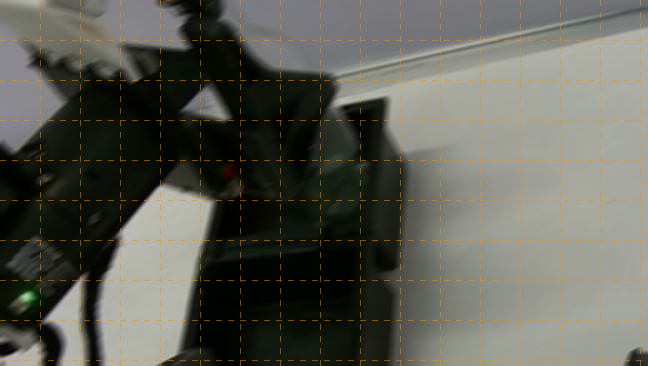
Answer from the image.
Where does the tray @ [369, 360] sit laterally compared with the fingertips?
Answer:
left by 3.1 cm
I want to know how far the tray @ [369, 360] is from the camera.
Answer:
around 44.8 cm
